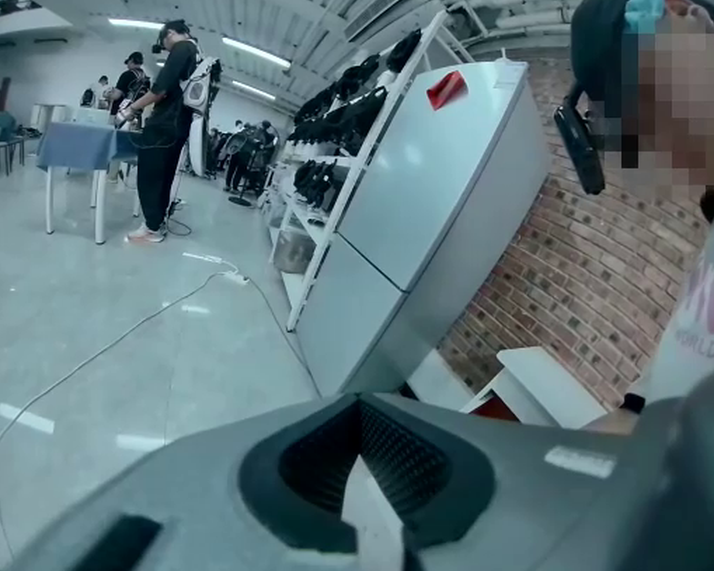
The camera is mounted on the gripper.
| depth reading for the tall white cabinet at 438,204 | 59 centimeters. |
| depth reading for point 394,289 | 67 centimeters. |
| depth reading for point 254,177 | 371 centimeters. |
